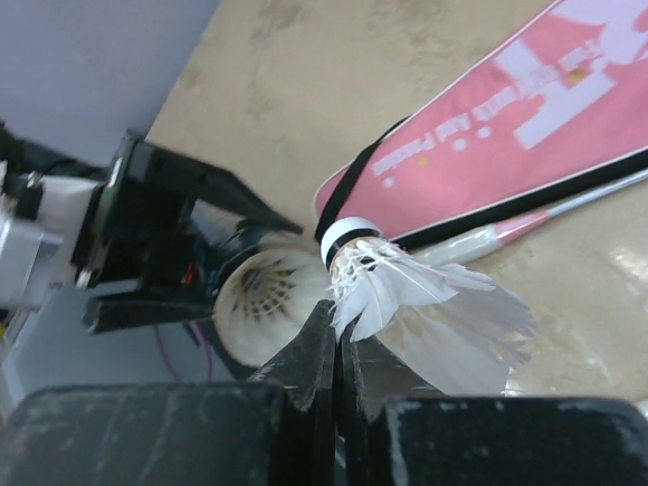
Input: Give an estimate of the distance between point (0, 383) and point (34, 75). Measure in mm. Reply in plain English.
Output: Measured point to point, point (0, 383) and point (34, 75) are 613 mm apart.
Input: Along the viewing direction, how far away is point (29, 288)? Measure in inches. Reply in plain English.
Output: In camera coordinates, point (29, 288) has a depth of 8.2 in.
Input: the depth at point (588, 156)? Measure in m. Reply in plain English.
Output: The camera sees point (588, 156) at a depth of 0.349 m.
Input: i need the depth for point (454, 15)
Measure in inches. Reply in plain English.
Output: Point (454, 15) sits 18.4 in from the camera.
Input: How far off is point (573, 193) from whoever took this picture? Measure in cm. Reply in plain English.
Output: In camera coordinates, point (573, 193) has a depth of 36.0 cm.
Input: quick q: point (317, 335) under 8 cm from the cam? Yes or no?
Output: No
